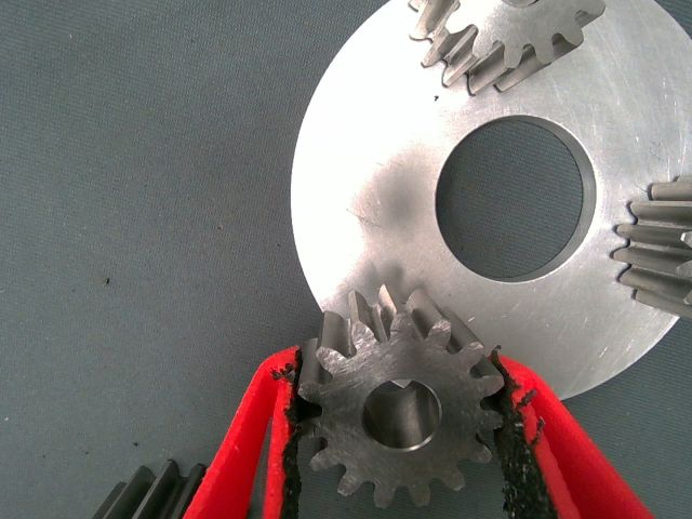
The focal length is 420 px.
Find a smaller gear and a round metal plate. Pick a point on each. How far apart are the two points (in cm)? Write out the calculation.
Smaller gear: pixel (400, 377), depth ~ 8.0 cm
Round metal plate: pixel (383, 127), depth ~ 12.4 cm
Offset across the image ~ 6.2 cm
Depth offset = 12.4 - 8.0 = 4.4 cm
Straight-line distance = sqrt(offset across the image**2 + depth offset**2) = sqrt(6.2**2 + 4.4**2) = 7.6 cm
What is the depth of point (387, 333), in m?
0.081
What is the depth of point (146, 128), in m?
0.128
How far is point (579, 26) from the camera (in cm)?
9.6
